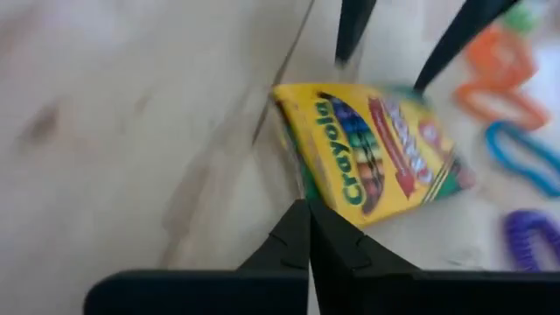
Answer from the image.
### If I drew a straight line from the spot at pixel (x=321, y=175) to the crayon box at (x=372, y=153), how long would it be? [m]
roughly 0.030 meters

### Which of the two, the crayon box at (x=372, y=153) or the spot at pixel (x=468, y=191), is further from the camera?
the spot at pixel (x=468, y=191)

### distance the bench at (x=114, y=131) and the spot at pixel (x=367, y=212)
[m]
roughly 0.116 meters

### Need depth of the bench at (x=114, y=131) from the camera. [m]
roughly 0.124 meters

